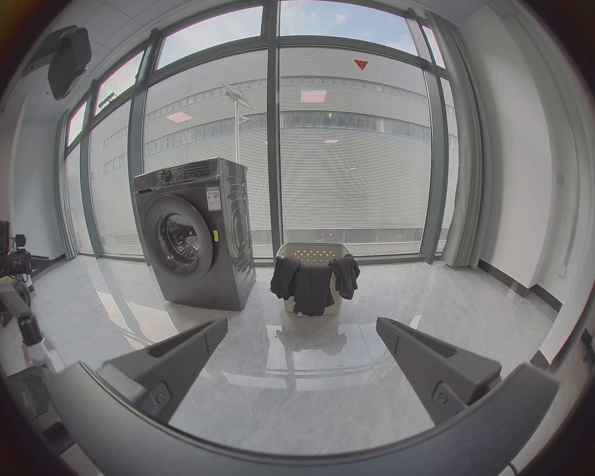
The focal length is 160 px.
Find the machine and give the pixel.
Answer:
(195,233)

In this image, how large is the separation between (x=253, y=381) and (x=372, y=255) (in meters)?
1.379

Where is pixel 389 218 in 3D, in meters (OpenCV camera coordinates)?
(0.838, -0.175, 1.347)

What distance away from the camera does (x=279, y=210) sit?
121.0cm

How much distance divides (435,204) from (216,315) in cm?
194.3

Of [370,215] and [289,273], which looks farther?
[370,215]

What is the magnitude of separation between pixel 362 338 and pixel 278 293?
18.63 inches

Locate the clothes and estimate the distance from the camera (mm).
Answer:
(314, 282), 733 mm

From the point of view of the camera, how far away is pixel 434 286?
0.980 m

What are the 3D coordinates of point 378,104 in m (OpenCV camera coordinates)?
(0.674, -1.125, 1.021)

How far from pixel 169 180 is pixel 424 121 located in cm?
199.9

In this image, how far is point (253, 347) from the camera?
64.6cm

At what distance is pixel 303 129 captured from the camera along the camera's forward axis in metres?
1.123

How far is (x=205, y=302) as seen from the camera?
2.769 ft

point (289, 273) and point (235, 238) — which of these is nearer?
point (289, 273)

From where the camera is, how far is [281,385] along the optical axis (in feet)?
1.563

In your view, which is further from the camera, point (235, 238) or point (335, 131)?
point (335, 131)

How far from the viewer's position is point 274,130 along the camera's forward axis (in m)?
1.003

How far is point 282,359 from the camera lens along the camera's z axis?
590 millimetres
